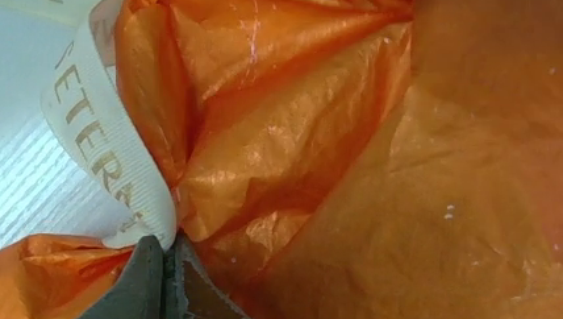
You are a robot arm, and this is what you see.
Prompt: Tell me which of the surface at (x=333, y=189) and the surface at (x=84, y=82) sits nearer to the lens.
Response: surface at (x=84, y=82)

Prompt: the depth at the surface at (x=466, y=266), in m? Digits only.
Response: 0.174

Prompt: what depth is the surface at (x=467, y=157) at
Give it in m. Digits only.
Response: 0.175

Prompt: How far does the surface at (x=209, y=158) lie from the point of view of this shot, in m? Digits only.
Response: 0.152

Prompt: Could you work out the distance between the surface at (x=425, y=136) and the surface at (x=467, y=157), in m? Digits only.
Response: 0.014

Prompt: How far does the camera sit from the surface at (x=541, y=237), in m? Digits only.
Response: 0.178

